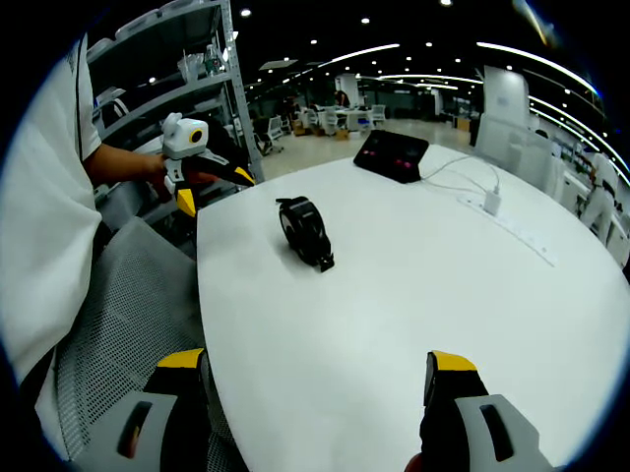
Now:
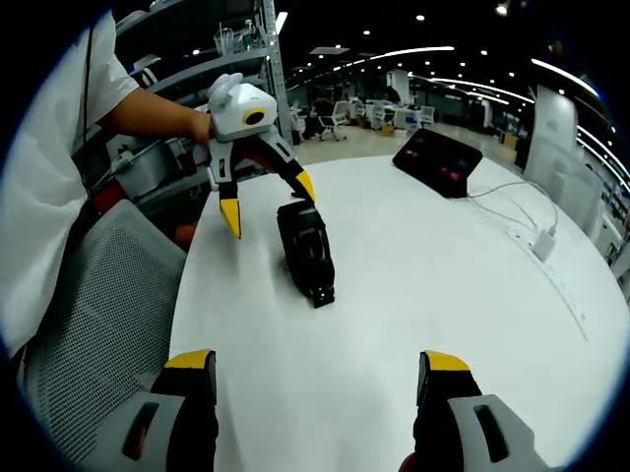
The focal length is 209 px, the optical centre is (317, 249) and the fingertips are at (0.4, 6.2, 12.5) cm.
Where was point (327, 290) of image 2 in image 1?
[327, 257]
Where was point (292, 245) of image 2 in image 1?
[298, 226]
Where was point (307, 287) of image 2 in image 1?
[313, 258]
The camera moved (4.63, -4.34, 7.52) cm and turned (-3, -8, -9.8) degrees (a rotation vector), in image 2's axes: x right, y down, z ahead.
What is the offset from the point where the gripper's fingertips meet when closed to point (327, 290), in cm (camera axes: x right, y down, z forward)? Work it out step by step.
Match in image 1: (327, 257)
Lens distortion: small
With the camera's turn undone = (327, 257) rotated by (3, 8, 9.8) degrees = (356, 250)
Parallax in y = 250 − 290 = -40 px
Pixels from centre = 250 − 249 = 1 px
Depth = (focal length × move down − pixels from centre × move ahead) ÷ parallax = (209 × (-4.34) − 1 × 7.52) ÷ (-40) = (-907.06 − 7.52) ÷ (-40) = -914.58 ÷ (-40) = 22.9 cm
Right of the camera = (x − centre x) × depth ÷ focal length = (327 − 317) × 22.9 ÷ 209 = 1.1 cm
Down from the camera = (y − centre y) × depth ÷ focal length = (290 − 249) × 22.9 ÷ 209 = 4.5 cm
Offset = (right, down, depth) − fingertips = (1.1, 4.5, 22.9) − (0.4, 6.2, 12.5) = (0.7, -1.7, 10.4) cm
Between the fingers? no
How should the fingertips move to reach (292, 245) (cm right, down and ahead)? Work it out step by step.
Match in image 1: (298, 226)
Lens distortion: small
With the camera's turn undone = (298, 226) rotated by (3, 8, 9.8) degrees = (332, 215)
Parallax in x = 332 − 292 = 40 px
Pixels from centre = 332 − 317 = 15 px
Depth = (focal length × move right − pixels from centre × move ahead) ÷ parallax = (209 × 4.63 − 15 × 7.52) ÷ 40 = (967.67 − 112.8) ÷ 40 = 854.87 ÷ 40 = 21.4 cm
Right of the camera = (x − centre x) × depth ÷ focal length = (292 − 317) × 21.4 ÷ 209 = -2.6 cm
Down from the camera = (y − centre y) × depth ÷ focal length = (245 − 249) × 21.4 ÷ 209 = -0.4 cm
Offset = (right, down, depth) − fingertips = (-2.6, -0.4, 21.4) − (0.4, 6.2, 12.5) = (-3.0, -6.6, 8.9) cm
Between the fingers? no
